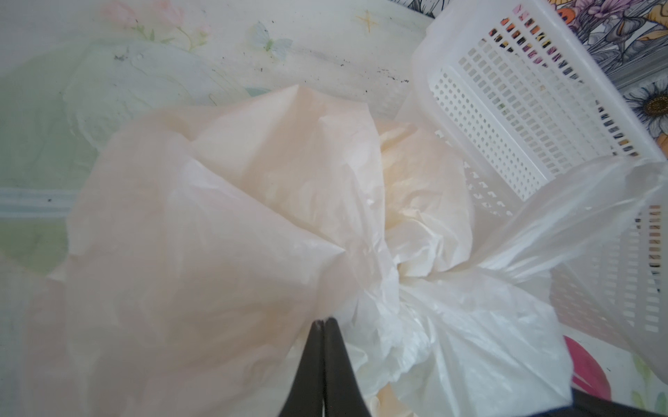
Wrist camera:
Between pixel (385, 305) and pixel (159, 63), the one lying at greater depth is pixel (159, 63).
Between pixel (142, 77) and pixel (543, 215), the one lying at greater depth is pixel (142, 77).
Between pixel (576, 156) and pixel (66, 393), the one lying at greater depth is pixel (576, 156).
The z-distance from the camera to pixel (52, 68) is eighteen centimetres.
